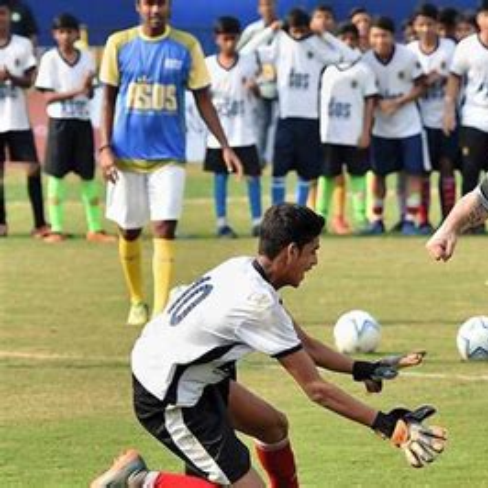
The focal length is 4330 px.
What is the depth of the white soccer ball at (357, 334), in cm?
2862.5
